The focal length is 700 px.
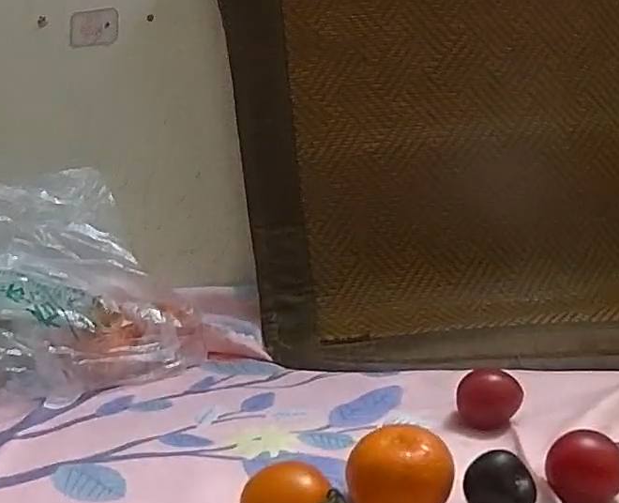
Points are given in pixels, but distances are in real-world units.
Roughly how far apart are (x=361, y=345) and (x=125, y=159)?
0.683ft

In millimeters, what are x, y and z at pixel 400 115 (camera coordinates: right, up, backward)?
(56, 89, -445)

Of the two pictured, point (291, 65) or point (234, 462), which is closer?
point (234, 462)

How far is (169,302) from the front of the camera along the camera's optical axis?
430 millimetres

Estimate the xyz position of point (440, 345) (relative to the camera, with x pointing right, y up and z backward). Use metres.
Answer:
(0.078, -0.056, -0.412)

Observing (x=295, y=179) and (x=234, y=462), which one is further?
(x=295, y=179)

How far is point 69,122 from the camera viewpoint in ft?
1.522

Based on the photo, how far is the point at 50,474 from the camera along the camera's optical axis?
284 millimetres

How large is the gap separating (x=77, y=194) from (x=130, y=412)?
160mm

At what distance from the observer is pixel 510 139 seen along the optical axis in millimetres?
440

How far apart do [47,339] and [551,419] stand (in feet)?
0.898

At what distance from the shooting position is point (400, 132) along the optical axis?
1.462 ft

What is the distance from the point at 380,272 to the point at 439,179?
0.239 ft

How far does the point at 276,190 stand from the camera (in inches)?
18.16

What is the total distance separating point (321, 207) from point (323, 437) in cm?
18.9

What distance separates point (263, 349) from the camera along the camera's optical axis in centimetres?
44.0

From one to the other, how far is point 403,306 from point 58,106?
0.278 metres

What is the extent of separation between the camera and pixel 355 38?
43.6cm

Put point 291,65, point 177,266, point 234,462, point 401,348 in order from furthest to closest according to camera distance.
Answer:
point 177,266
point 291,65
point 401,348
point 234,462

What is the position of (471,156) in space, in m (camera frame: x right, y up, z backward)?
(0.102, 0.064, -0.444)

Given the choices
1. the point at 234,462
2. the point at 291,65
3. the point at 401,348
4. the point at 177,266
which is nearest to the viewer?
the point at 234,462

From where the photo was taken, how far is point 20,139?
1.527 feet
